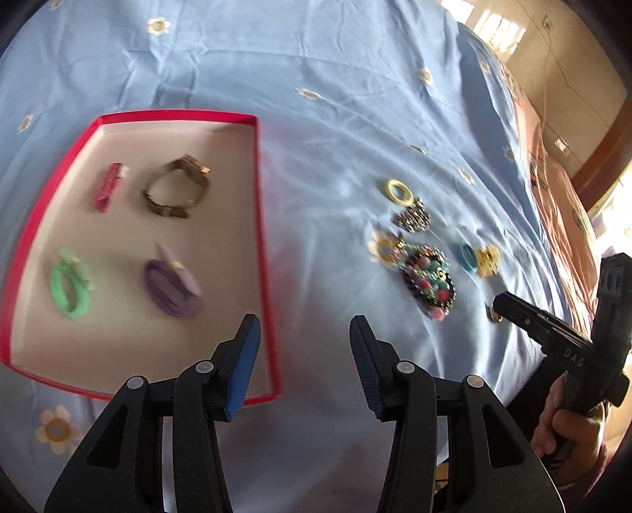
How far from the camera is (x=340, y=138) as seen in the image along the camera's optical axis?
28.6 centimetres

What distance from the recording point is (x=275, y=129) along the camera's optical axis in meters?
0.275

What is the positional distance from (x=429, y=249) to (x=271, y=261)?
0.554 feet

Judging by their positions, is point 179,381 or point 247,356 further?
point 247,356

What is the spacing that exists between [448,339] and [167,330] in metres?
0.223

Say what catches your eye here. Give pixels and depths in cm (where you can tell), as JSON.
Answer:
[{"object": "red clip", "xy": [108, 186], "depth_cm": 16.3}, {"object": "watch", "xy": [176, 191], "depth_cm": 19.3}, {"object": "red tray", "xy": [266, 252]}]

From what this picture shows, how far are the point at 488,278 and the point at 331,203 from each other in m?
0.223

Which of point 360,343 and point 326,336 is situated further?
point 326,336

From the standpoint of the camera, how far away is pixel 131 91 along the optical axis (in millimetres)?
256

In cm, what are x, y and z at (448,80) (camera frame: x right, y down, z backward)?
(39.0, -48.7, -43.8)

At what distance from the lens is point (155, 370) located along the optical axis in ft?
0.403

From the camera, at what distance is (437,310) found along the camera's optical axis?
192 mm

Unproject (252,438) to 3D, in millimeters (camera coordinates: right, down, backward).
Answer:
(-32, 107, -116)

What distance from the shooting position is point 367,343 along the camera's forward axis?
9.2cm

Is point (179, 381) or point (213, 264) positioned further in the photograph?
point (213, 264)

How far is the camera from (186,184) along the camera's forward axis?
20.0 cm

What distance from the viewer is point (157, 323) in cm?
13.8

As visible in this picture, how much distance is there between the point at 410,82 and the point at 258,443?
2.187 feet
